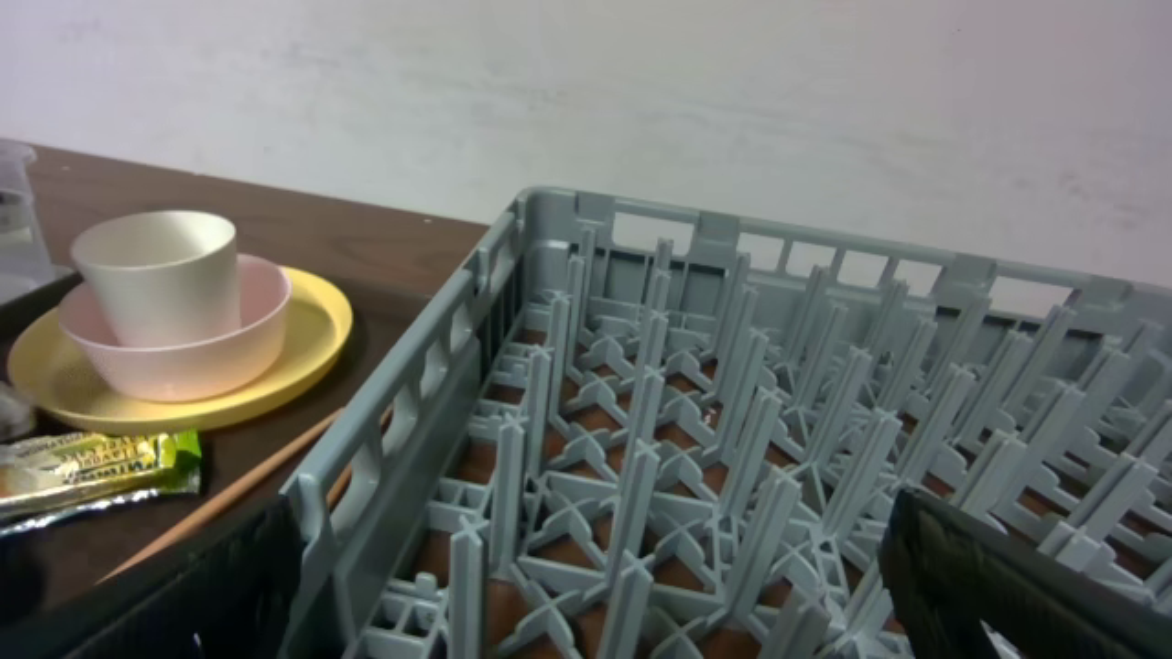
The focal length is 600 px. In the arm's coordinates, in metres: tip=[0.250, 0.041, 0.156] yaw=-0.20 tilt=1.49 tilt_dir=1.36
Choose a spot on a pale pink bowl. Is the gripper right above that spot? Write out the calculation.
Pale pink bowl: at (189, 372)
Going straight down, the gripper lands: below the picture
Error right in the picture ≈ -0.207 m
Error up in the picture ≈ 0.204 m
Picture right, in the arm's axes = (cos(yaw), sin(yaw)) = (cos(-0.20), sin(-0.20)) = (0.980, -0.199)
Picture up, in the arm's axes = (-sin(yaw), cos(yaw)) = (0.199, 0.980)
Move = error right · picture right + error up · picture up = -0.207 · (0.980, -0.199) + 0.204 · (0.199, 0.980) = (-0.162, 0.241) m
Goal = tip + move = (0.250, 0.041) + (-0.162, 0.241) = (0.088, 0.282) m
Distance to move = √((-0.162)² + 0.241²) = 0.290 m
Lined up (within 0.02 m)? 0.290 ≥ 0.02, so no
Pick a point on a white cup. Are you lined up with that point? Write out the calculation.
White cup: at (189, 299)
Going straight down, the gripper lands: below the picture
Error right in the picture ≈ -0.204 m
Error up in the picture ≈ 0.215 m
Picture right, in the arm's axes = (cos(yaw), sin(yaw)) = (cos(-0.20), sin(-0.20)) = (0.980, -0.199)
Picture up, in the arm's axes = (-sin(yaw), cos(yaw)) = (0.199, 0.980)
Move = error right · picture right + error up · picture up = -0.204 · (0.980, -0.199) + 0.215 · (0.199, 0.980) = (-0.157, 0.251) m
Goal = tip + move = (0.250, 0.041) + (-0.157, 0.251) = (0.093, 0.292) m
Distance to move = √((-0.157)² + 0.251²) = 0.296 m
Lined up (within 0.02 m)? 0.296 ≥ 0.02, so no
